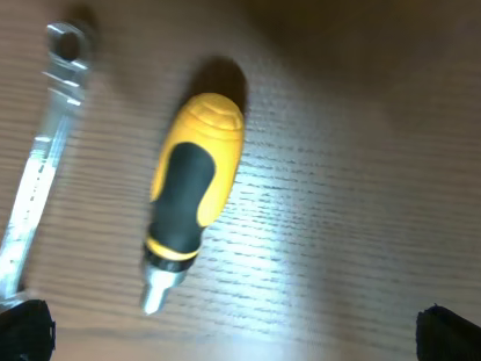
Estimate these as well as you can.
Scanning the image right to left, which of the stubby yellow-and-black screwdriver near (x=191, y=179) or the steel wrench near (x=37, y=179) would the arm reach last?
the steel wrench
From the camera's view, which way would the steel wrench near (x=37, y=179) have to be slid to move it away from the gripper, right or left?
left
